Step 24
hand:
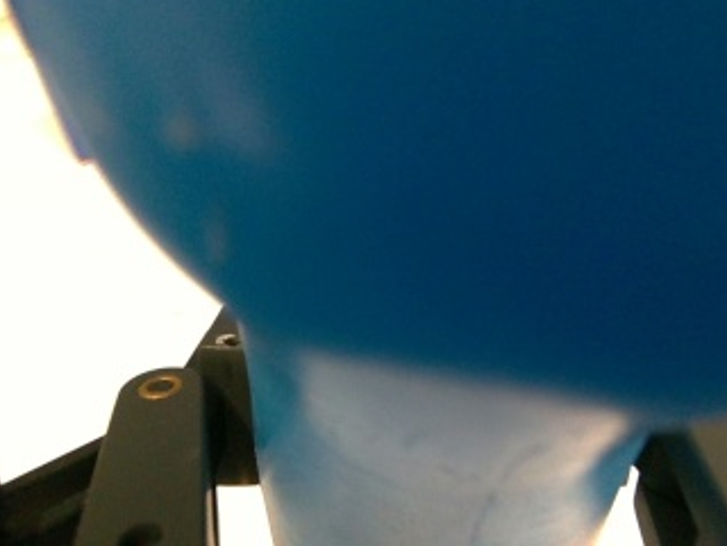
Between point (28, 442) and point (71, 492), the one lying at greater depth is point (28, 442).
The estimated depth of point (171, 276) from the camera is three hundred sixteen millimetres.
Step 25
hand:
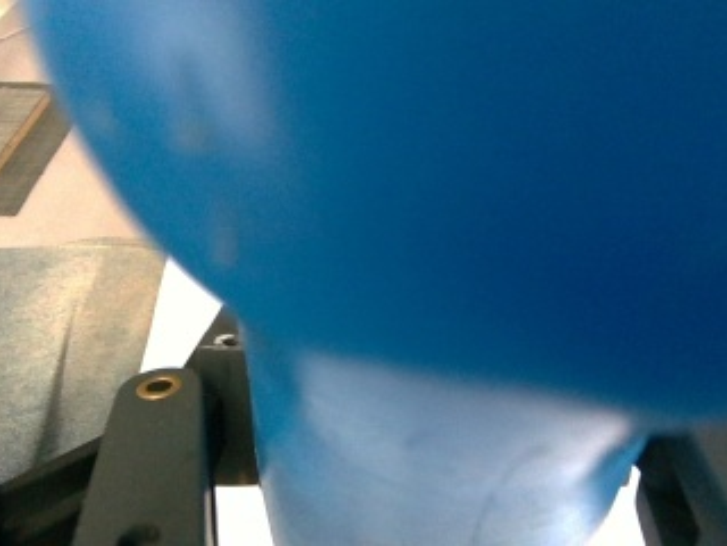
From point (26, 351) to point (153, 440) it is three hundred thirty-nine millimetres.
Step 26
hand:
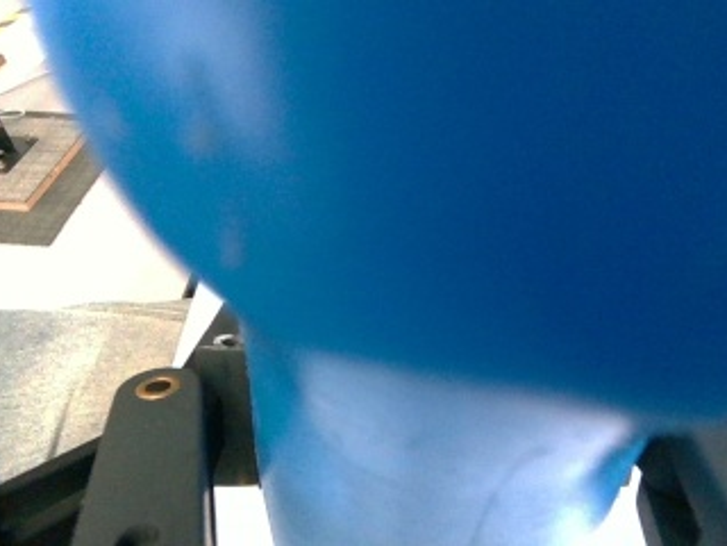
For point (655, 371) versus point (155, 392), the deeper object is point (155, 392).
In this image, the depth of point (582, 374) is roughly forty-nine millimetres.
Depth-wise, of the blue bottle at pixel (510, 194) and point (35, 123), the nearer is the blue bottle at pixel (510, 194).
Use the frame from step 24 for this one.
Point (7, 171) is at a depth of three hundred eighty-five millimetres.
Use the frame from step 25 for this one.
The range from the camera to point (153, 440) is sixty-four millimetres.
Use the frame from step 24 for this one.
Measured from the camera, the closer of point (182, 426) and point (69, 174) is point (182, 426).
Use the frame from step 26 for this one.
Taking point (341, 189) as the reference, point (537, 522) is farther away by thirty millimetres.
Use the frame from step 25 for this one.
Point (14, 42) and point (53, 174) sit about seven hundred ten millimetres from each other.
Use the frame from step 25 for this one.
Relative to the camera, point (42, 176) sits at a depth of one thousand two hundred ten millimetres.
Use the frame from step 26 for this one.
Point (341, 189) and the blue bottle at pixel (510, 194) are fourteen millimetres apart.
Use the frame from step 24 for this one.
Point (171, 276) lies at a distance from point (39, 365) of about eighty-eight millimetres.
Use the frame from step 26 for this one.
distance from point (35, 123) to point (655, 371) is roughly one thousand seven hundred twenty-nine millimetres
